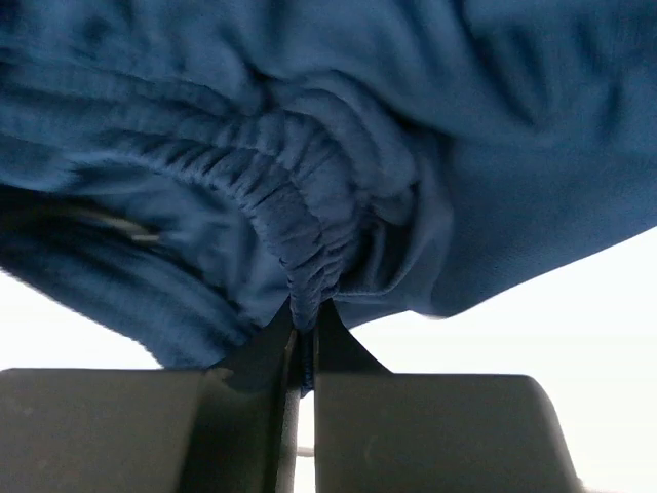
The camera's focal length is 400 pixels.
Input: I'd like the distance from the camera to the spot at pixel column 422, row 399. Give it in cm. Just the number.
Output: 3.2
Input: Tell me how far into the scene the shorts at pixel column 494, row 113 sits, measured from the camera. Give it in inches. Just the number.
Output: 5.2
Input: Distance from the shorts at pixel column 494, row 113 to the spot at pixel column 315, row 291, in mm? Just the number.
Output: 83
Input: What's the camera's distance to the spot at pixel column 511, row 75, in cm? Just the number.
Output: 12.8
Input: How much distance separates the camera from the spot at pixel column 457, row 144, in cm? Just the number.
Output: 14.2
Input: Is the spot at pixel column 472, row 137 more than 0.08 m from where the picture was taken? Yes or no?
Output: yes
